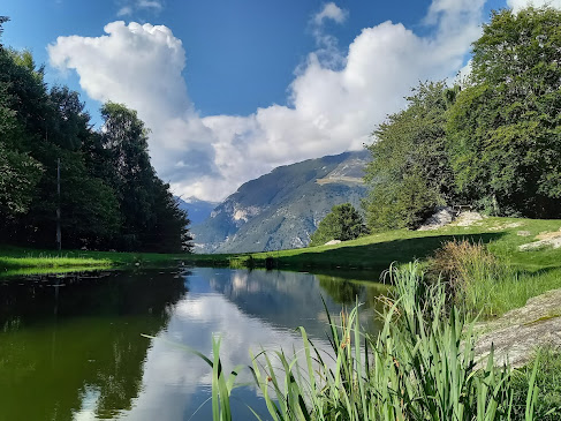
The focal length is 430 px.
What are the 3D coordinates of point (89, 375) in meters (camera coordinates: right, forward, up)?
(-3.16, 7.14, -2.72)

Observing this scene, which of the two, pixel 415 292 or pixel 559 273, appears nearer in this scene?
pixel 415 292

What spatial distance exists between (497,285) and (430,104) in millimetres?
45925

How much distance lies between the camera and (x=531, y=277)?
1309 centimetres

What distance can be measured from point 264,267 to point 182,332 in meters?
27.9

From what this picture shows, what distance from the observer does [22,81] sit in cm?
3903

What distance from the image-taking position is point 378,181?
177 feet

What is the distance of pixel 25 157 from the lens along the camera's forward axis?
2761cm

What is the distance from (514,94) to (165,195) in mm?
47584

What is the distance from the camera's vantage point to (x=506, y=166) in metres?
36.3

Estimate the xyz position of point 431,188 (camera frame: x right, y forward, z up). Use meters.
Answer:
(16.48, 47.22, 2.39)

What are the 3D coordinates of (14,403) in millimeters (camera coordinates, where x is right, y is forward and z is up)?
(-3634, 5902, -2627)

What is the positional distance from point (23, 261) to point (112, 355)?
2548cm

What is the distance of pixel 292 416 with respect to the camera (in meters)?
2.66

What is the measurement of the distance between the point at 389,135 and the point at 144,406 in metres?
51.3

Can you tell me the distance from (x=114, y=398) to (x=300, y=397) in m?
4.72

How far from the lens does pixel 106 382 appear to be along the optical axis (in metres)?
6.84

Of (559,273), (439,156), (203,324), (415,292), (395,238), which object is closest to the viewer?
(415,292)

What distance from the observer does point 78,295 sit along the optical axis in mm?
17014

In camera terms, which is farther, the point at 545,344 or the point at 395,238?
the point at 395,238

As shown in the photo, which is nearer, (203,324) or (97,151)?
(203,324)

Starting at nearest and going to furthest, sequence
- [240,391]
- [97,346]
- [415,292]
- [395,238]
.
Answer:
[415,292] → [240,391] → [97,346] → [395,238]

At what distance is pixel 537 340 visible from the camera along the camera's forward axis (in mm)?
5391
